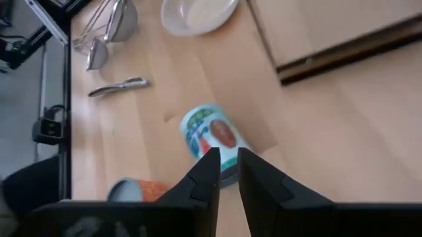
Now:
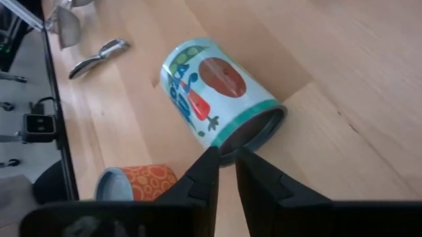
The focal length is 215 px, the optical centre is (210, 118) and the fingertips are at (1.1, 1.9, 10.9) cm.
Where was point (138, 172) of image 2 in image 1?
[146, 184]
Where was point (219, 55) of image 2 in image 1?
[223, 118]
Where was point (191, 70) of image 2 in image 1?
[205, 124]
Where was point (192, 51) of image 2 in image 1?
[207, 112]
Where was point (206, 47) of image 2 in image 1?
[215, 111]
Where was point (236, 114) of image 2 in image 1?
[228, 159]
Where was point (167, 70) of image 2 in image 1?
[187, 119]
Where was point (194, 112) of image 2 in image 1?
[202, 152]
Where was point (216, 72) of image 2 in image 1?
[220, 129]
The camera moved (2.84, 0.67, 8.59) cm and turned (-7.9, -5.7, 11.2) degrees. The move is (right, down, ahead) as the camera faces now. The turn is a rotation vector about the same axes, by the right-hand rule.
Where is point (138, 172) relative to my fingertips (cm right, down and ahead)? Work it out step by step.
Same point in image 1: (146, 184)
Lens distortion: small
Without the rotation = (146, 184) rotated by (7.9, 5.7, -11.2) degrees = (181, 160)
Shift in x = 181 - 138 = 43 px
Pixels from centre = 181 - 210 = -29 px
Depth = (focal length × move right - pixels from centre × move ahead) / shift = (215 × 2.84 - (-29) × 8.59) / 43 = (610.6 - (-249.11)) / 43 = 859.71 / 43 = 20.0 cm
Right of the camera = (x - centre x) × depth / focal length = (138 - 210) × 20.0 / 215 = -6.7 cm
Down from the camera = (y - centre y) × depth / focal length = (172 - 118) × 20.0 / 215 = 5.0 cm
Offset = (right, down, depth) - fingertips = (-6.7, 5.0, 20.0) - (1.1, 1.9, 10.9) = (-7.8, 3.1, 9.1) cm
Between the fingers? no
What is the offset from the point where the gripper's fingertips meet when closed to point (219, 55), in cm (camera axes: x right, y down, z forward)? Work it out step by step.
Same point in image 1: (223, 118)
Lens distortion: small
Without the rotation = (223, 118) rotated by (7.9, 5.7, -11.2) degrees = (242, 83)
Shift in y = 83 - 55 = 28 px
Pixels from centre = 83 - 118 = -35 px
Depth = (focal length × move down - pixels from centre × move ahead) / shift = (215 × 0.67 - (-35) × 8.59) / 28 = (144.05 - (-300.65)) / 28 = 444.7 / 28 = 15.9 cm
Right of the camera = (x - centre x) × depth / focal length = (219 - 210) × 15.9 / 215 = 0.7 cm
Down from the camera = (y - centre y) × depth / focal length = (55 - 118) × 15.9 / 215 = -4.7 cm
Offset = (right, down, depth) - fingertips = (0.7, -4.7, 15.9) - (1.1, 1.9, 10.9) = (-0.4, -6.6, 5.0) cm
Between the fingers? no
